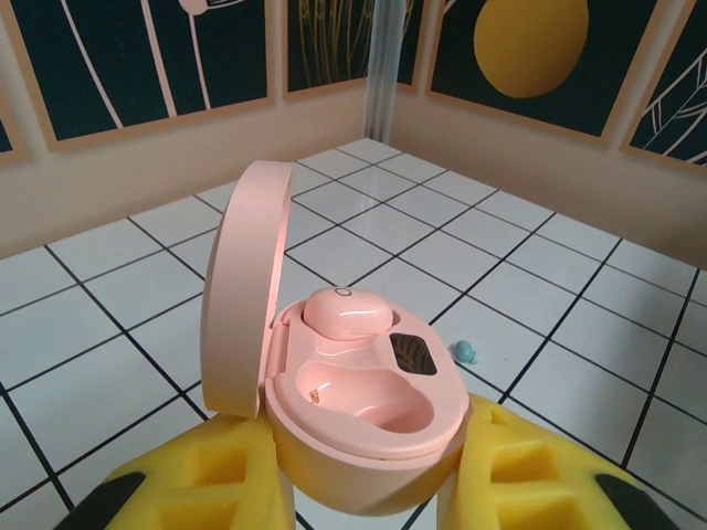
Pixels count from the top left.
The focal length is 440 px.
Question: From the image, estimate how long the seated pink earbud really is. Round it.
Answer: 2 cm

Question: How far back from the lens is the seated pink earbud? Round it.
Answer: 10 cm

